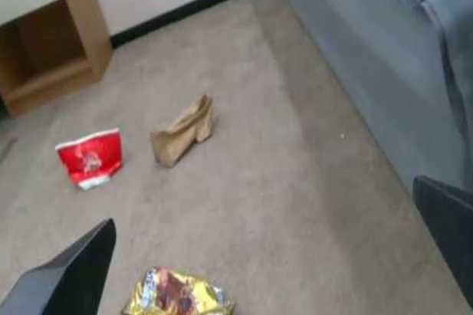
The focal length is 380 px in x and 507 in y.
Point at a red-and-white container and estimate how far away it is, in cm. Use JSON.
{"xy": [92, 158], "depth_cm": 93.9}
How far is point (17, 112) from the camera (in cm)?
153.0
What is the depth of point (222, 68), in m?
1.22
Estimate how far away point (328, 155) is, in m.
0.74
